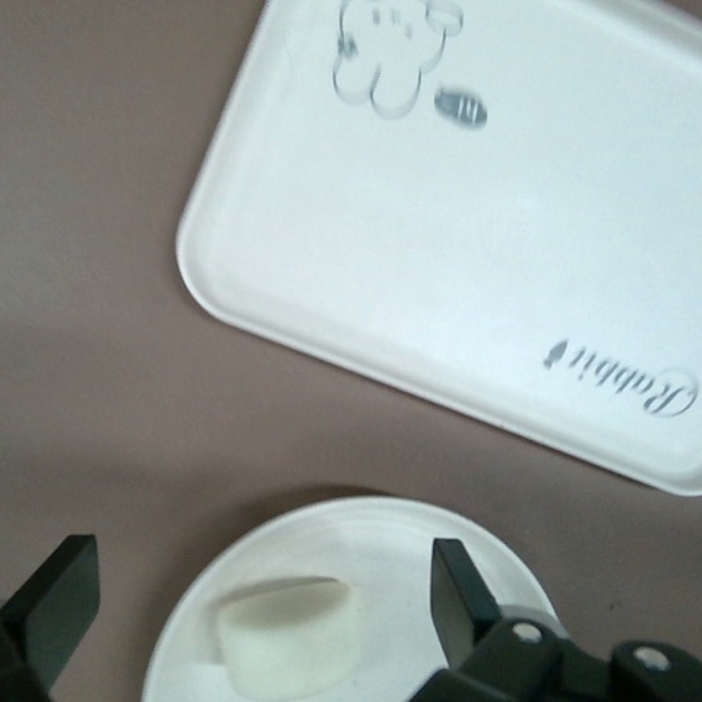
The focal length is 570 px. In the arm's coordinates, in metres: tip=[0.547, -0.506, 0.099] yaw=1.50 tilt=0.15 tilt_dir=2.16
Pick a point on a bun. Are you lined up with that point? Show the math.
Bun: pixel (282, 632)
Where the gripper would land: (253, 492)
Offset right in the picture: about 0.011 m
Offset up in the picture: about -0.054 m
Picture right, in the arm's axes = (cos(yaw), sin(yaw)) = (cos(1.50), sin(1.50)) = (0.071, 0.997)
Picture up, in the arm's axes = (-sin(yaw), cos(yaw)) = (-0.997, 0.071)
Move = offset right * picture right + offset up * picture up = 0.011 * (0.071, 0.997) + (-0.054) * (-0.997, 0.071) = (0.055, 0.007) m
Goal = tip + move = (0.547, -0.506) + (0.055, 0.007) = (0.602, -0.499) m
Length of the move = sqrt(0.055^2 + 0.007^2) = 0.055 m
Lined up (within 0.02 m)? 0.055 >= 0.02, so no
